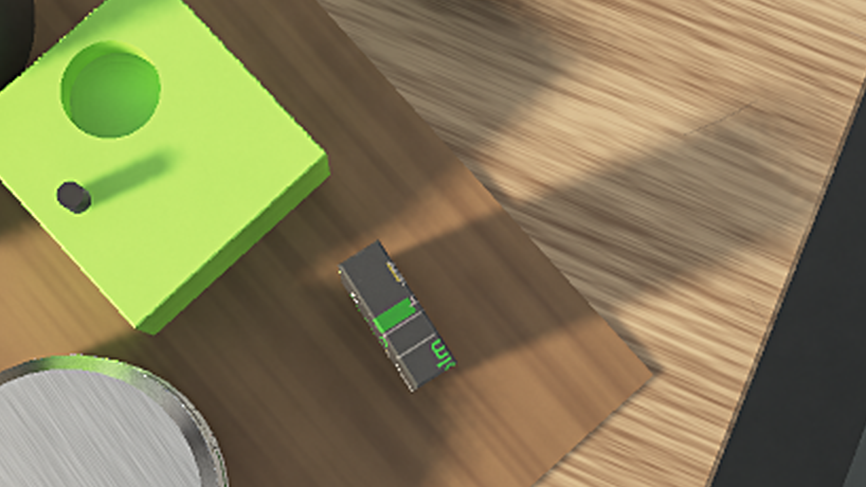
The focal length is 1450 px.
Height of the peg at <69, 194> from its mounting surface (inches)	0.4 in
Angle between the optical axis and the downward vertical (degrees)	7 degrees
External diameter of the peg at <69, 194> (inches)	0.3 in
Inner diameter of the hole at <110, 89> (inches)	1.1 in
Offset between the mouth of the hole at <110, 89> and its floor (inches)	0.5 in
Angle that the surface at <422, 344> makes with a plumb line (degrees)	90 degrees
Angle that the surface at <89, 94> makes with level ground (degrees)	0 degrees
